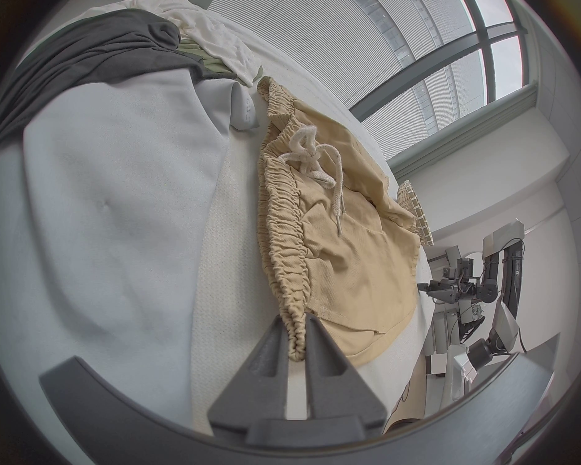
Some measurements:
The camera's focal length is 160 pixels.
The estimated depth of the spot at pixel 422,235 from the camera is 45.7 cm.
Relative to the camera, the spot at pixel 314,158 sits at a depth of 13.4 cm.
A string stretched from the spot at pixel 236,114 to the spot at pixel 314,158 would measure 8.1 cm.
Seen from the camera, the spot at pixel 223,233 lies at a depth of 9.8 cm.
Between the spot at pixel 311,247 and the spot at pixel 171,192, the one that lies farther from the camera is the spot at pixel 311,247.
